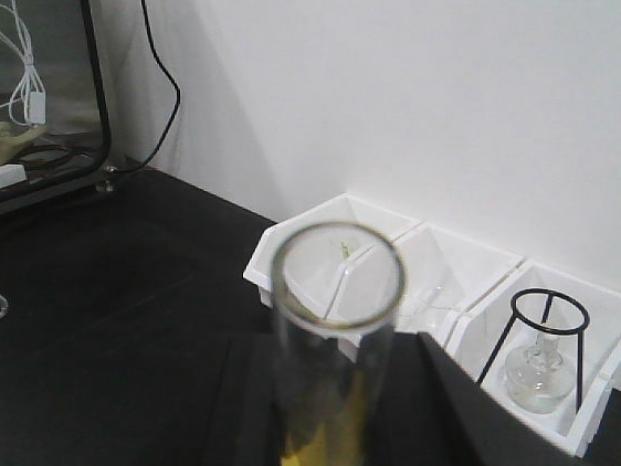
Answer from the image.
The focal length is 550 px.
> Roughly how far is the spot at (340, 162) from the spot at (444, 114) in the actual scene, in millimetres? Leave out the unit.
212
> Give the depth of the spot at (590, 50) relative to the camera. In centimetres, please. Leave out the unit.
59.4
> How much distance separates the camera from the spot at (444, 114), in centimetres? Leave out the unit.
73.8
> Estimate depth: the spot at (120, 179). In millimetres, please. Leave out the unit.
1199
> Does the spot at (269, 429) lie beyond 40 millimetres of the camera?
Yes.
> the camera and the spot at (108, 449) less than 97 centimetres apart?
Yes.
